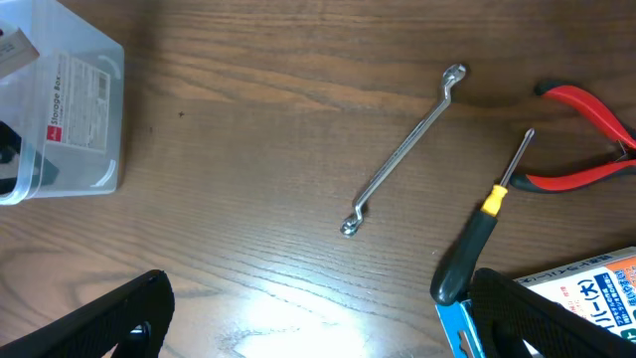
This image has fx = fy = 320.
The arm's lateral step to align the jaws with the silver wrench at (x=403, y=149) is 7.3 centimeters right.
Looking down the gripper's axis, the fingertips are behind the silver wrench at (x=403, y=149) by 18.3 centimeters.
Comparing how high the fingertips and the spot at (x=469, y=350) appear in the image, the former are higher.
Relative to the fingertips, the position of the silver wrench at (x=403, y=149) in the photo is higher.
